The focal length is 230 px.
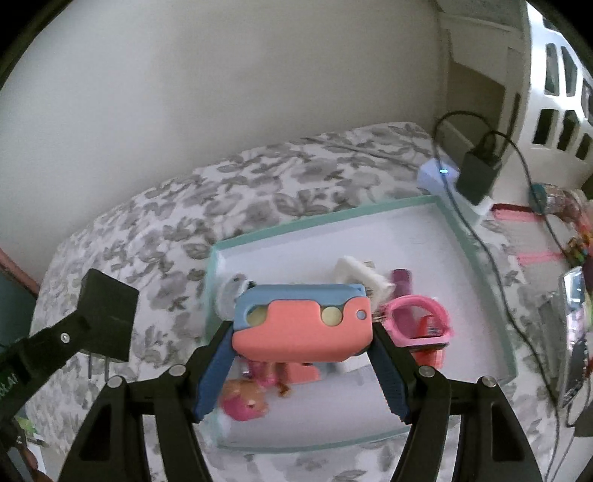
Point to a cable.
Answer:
(454, 202)

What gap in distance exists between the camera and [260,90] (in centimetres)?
39.5

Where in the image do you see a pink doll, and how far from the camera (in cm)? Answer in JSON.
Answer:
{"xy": [244, 403], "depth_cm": 15.6}

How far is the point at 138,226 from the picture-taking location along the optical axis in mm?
410

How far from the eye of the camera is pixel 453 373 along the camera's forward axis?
157 mm

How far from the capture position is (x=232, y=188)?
0.39 m

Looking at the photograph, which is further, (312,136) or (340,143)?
(312,136)

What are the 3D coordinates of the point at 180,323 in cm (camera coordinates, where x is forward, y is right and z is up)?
(25.5, -14.9, -10.2)

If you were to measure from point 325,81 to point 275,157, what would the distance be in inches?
7.70

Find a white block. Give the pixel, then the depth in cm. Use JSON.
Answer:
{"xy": [361, 277], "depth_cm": 18.9}

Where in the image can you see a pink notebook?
(521, 231)

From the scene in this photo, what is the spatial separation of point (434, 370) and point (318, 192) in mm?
287

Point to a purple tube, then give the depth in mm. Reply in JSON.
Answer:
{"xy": [401, 280], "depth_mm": 216}

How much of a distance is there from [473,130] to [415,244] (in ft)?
1.15

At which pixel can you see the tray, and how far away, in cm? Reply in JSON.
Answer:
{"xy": [480, 262], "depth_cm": 18.8}

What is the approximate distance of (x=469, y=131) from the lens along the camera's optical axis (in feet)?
1.15

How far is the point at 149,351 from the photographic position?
0.783 ft

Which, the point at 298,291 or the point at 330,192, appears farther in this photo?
the point at 330,192

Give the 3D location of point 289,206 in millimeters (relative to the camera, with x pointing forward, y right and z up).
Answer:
(325, -10, 49)

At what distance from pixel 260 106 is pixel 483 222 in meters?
0.45

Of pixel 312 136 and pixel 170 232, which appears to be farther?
pixel 312 136

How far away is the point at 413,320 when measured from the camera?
19.2 cm

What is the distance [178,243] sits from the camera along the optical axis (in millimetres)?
340
